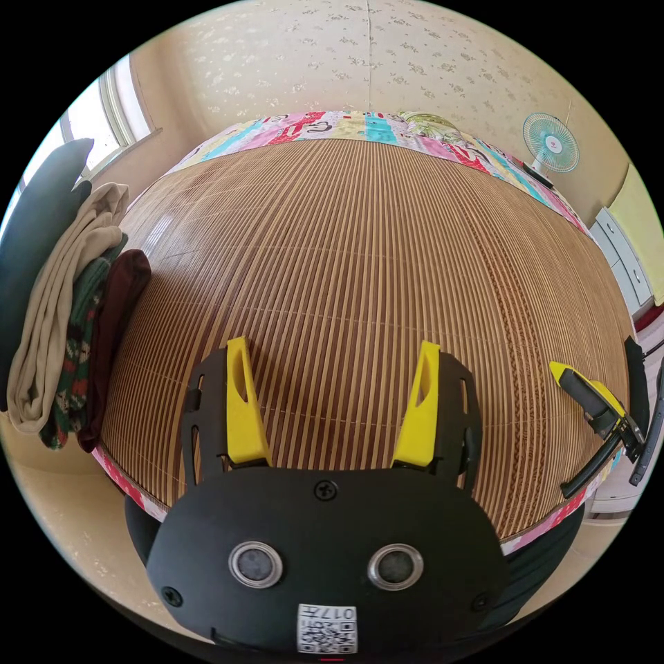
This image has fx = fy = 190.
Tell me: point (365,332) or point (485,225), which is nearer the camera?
point (365,332)

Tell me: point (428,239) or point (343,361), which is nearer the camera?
point (343,361)

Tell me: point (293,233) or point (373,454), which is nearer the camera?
point (373,454)

